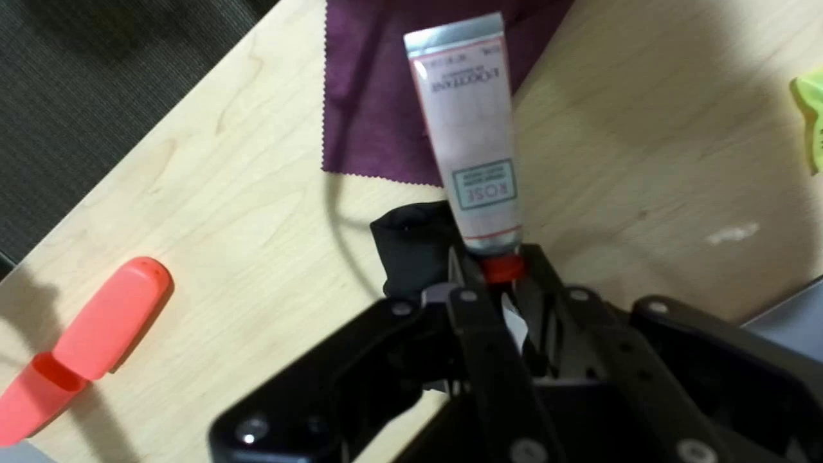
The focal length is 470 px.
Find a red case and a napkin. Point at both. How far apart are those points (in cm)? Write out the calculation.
Red case: pixel (112, 318), depth ~ 32.5 cm
Napkin: pixel (386, 122), depth ~ 29.1 cm
Difference in the image plane ~ 22.9 cm
Depth difference = 32.5 - 29.1 = 3.4 cm
Total distance = sqrt(difference in the image plane**2 + depth difference**2) = sqrt(22.9**2 + 3.4**2) = 23.2 cm
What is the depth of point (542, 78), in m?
0.276
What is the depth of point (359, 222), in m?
0.319
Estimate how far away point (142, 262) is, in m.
0.327
